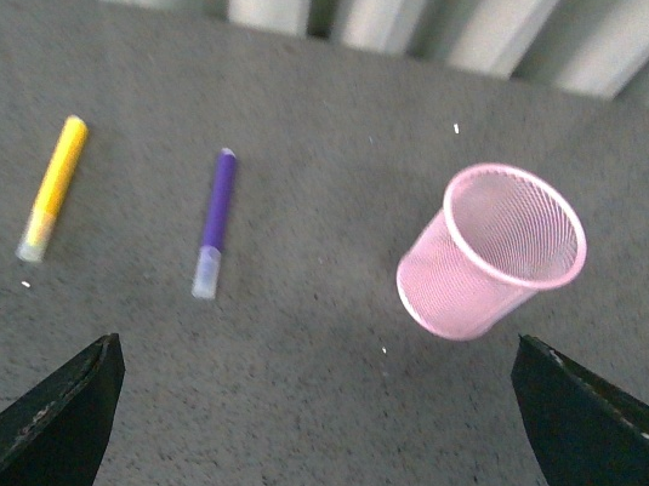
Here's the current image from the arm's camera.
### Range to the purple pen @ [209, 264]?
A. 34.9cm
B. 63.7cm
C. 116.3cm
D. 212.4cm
A. 34.9cm

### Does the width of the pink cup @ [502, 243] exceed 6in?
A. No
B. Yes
A. No

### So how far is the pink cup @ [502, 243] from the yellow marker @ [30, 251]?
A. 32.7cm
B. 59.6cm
A. 32.7cm

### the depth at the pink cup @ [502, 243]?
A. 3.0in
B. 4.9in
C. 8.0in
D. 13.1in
D. 13.1in

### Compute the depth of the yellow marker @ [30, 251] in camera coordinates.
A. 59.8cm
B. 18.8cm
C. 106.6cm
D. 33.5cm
D. 33.5cm

